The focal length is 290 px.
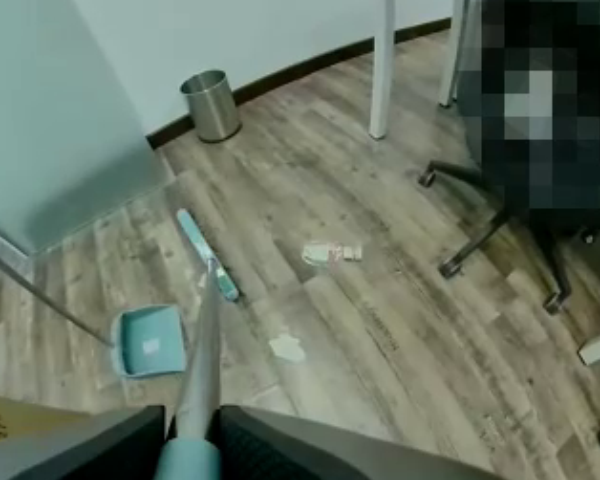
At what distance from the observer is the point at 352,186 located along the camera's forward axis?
1.188m

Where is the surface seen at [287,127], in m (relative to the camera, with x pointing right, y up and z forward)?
(-0.042, 0.564, 1.441)

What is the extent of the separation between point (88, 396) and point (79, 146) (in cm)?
101.0

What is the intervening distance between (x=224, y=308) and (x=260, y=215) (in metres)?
0.403

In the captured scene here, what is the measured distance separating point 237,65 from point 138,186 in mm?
859

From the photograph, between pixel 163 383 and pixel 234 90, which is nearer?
pixel 163 383

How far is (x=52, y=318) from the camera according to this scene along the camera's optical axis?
875 mm

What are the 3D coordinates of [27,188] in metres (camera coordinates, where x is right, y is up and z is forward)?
(-1.153, 0.266, 0.877)

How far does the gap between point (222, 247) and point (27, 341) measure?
971 millimetres

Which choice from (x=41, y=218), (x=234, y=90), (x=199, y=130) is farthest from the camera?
(x=234, y=90)

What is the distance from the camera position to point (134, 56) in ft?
3.573

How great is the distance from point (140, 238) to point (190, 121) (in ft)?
2.522

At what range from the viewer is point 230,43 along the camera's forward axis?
1337mm

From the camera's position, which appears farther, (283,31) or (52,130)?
(283,31)

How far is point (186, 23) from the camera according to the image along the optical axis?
44.94 inches

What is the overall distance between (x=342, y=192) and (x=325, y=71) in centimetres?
104.0

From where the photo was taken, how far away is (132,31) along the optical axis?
39.88 inches

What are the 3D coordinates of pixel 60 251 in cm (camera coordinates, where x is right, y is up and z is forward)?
(-116.4, -3.7, 108.7)

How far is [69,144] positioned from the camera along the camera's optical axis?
898 millimetres

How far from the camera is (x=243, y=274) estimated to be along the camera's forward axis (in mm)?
980

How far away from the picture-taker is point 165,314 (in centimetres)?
88.9

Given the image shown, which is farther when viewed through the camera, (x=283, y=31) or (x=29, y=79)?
(x=283, y=31)

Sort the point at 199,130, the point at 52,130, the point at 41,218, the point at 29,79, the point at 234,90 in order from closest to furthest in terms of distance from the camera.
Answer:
the point at 29,79 → the point at 52,130 → the point at 41,218 → the point at 199,130 → the point at 234,90
